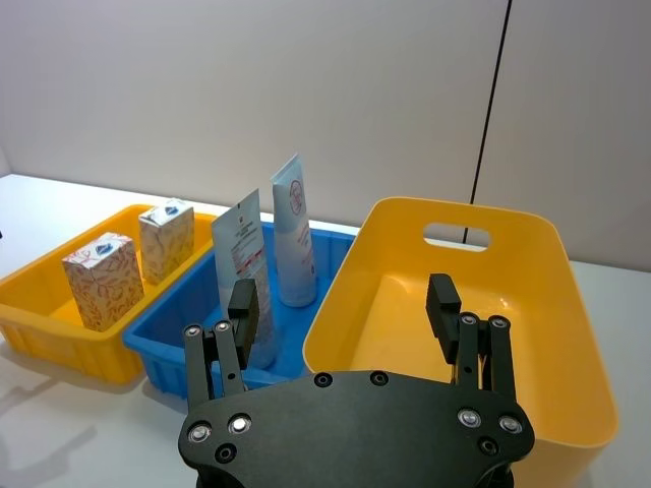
### How do the spot at [500, 102] and the spot at [549, 399] compare, which is closer to the camera?
the spot at [549, 399]

### Give the 3D distance separating the spot at [549, 399] and the spot at [546, 351]. No need to be exact.
45 mm

### I'd like the distance from the camera to the spot at [74, 162]. No need to be exact.
780 mm

### Where along the depth axis is the spot at [546, 351], counting from the camera? No need to be exact.
340 mm

### is the spot at [110, 270] further away than 700 mm from cam
(Y/N)
N

### Calculate the distance from the spot at [74, 162] to the spot at [603, 15]. No need to be exact.
876 mm

